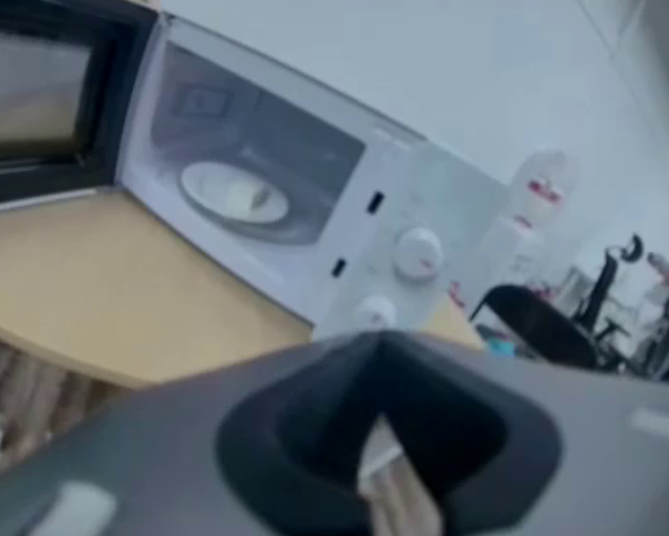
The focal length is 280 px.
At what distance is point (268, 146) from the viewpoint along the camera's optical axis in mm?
513

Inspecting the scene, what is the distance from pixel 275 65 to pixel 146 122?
206mm

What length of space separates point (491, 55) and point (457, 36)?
0.204 meters

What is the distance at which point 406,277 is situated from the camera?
237mm

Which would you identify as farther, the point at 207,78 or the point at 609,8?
the point at 609,8

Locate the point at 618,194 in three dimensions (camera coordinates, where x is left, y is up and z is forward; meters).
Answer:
(-2.344, 0.464, 1.639)

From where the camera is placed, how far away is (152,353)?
236mm

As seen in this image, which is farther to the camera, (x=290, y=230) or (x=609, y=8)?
(x=609, y=8)

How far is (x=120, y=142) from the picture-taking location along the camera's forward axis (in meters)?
0.302

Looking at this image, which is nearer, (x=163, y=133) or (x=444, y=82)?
(x=163, y=133)

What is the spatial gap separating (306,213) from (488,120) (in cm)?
116.3

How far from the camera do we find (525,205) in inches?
56.24

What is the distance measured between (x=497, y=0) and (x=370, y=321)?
140.1cm

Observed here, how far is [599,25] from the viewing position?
0.790 m

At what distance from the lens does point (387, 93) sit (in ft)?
3.107

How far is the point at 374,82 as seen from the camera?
91.1 cm

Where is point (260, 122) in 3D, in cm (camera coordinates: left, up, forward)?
(14.9, 27.1, 49.5)

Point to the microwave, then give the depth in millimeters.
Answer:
(279,199), 411 millimeters
